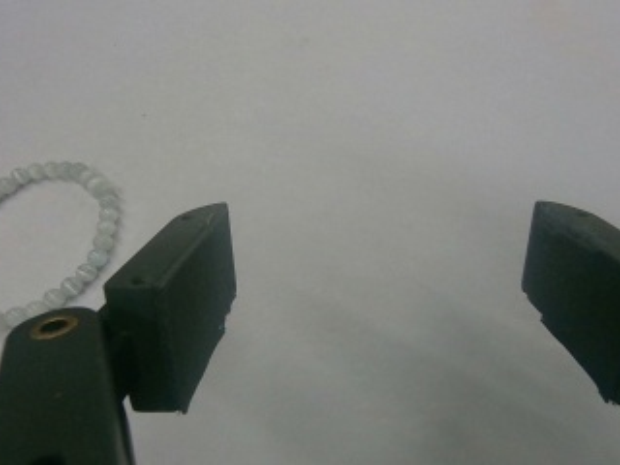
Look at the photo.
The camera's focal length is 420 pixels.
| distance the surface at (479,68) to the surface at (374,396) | 15 cm |
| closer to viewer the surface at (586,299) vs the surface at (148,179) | the surface at (586,299) |
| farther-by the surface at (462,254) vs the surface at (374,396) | 2 cm |
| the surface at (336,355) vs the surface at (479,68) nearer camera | the surface at (336,355) |
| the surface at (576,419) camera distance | 11 cm |
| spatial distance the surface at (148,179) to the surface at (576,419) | 17 cm |
